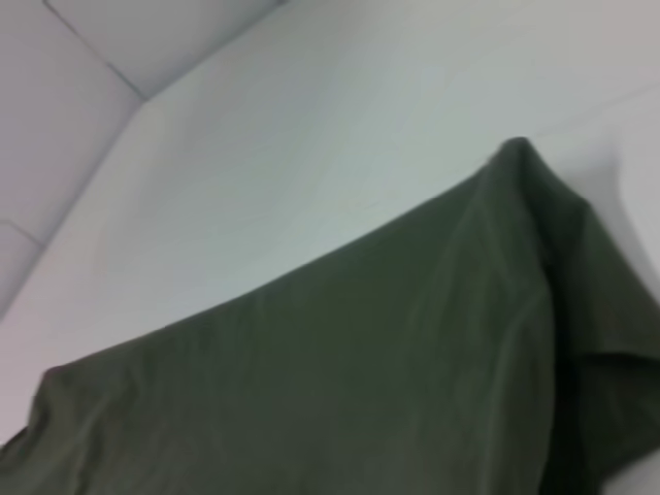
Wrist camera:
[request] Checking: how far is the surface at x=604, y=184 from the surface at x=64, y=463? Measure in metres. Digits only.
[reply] 0.441
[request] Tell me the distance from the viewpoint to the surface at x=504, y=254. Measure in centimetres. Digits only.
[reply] 32.9
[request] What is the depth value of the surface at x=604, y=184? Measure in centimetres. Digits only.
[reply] 32.6
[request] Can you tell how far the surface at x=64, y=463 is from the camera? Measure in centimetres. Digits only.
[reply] 49.7
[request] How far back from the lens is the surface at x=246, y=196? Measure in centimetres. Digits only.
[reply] 62.7
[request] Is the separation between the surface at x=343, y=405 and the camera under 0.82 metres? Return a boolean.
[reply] True
